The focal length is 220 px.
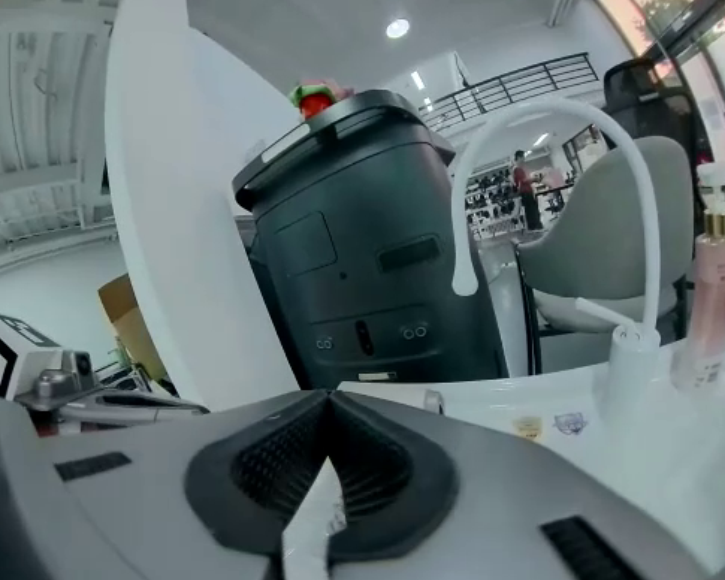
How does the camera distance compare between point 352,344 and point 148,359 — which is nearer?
point 352,344

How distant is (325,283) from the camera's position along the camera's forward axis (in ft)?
1.74

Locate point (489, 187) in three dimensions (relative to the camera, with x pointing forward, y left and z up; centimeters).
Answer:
(514.2, -328.5, 254.5)

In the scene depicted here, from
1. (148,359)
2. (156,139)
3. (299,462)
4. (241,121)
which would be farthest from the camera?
(241,121)

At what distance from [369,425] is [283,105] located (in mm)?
3513

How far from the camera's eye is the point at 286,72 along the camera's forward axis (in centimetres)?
282.2

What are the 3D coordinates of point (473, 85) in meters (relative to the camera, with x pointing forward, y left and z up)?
(4.045, -2.813, 4.803)

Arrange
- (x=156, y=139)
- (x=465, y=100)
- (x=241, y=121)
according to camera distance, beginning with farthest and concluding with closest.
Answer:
1. (x=465, y=100)
2. (x=241, y=121)
3. (x=156, y=139)

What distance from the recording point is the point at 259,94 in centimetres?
196.7

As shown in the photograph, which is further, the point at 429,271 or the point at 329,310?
the point at 329,310

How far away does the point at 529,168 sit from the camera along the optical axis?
13.883 ft

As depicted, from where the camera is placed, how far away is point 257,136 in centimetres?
186.0

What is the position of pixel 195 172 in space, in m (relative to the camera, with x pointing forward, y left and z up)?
(0.415, 0.396, 0.282)

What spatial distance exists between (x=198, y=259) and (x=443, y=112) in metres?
6.61

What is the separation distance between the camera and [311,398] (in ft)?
0.33

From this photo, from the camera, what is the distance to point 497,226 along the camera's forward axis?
5213 millimetres

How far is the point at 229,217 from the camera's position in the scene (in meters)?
0.49

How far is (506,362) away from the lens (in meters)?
0.54

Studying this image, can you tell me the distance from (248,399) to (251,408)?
472 millimetres

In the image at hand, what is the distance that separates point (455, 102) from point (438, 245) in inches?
253.62

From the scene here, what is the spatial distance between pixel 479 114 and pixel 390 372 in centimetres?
656.6

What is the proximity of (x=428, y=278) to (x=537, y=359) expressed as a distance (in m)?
0.45

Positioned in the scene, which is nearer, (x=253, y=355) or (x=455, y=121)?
(x=253, y=355)
